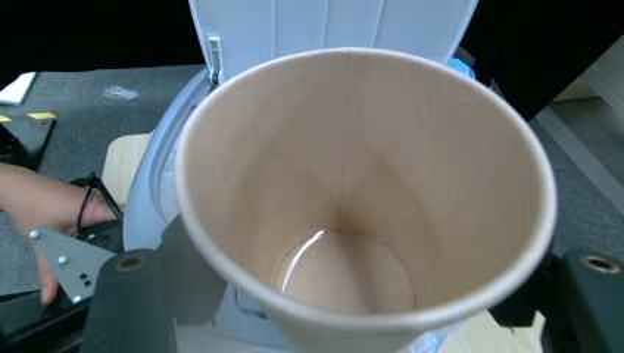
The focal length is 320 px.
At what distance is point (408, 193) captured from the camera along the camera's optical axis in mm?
128

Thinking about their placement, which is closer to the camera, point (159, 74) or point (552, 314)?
point (552, 314)

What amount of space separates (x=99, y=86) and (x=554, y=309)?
1.815 m

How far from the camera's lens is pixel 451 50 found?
19.8 centimetres

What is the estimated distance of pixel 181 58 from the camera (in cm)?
143.5

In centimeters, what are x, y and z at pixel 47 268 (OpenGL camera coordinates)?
(-24.3, -8.5, -29.2)

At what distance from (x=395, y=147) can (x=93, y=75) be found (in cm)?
183.1

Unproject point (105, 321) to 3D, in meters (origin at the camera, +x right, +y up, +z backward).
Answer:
(-0.034, -0.024, -0.053)

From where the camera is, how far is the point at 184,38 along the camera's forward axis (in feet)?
4.449

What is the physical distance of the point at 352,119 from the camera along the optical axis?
0.381ft

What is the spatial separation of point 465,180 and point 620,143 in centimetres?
202.6

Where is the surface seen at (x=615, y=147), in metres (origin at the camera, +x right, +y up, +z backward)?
(1.435, 0.132, -1.499)

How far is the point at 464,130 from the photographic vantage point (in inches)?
3.47

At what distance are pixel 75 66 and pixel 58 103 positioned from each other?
0.216m

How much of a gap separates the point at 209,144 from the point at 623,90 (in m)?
1.824

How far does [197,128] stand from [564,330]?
87 millimetres

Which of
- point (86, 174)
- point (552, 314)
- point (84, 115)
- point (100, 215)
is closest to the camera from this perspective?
point (552, 314)

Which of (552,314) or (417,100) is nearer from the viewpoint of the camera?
(552,314)

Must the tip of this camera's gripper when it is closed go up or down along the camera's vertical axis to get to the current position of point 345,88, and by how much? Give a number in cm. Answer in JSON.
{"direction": "up", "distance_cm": 3.5}

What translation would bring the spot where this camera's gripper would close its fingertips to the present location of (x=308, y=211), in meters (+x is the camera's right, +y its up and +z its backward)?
(-0.010, -0.011, -0.046)

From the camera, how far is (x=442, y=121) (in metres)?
0.093

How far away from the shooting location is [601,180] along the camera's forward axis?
1378mm

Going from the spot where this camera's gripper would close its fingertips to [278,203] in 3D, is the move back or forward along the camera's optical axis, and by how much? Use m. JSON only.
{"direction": "forward", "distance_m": 0.022}

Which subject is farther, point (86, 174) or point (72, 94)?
point (72, 94)

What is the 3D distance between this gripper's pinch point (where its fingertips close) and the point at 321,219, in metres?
0.056

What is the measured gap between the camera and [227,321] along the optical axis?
0.138m

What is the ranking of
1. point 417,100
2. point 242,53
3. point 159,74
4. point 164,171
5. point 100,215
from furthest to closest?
point 159,74
point 100,215
point 242,53
point 164,171
point 417,100
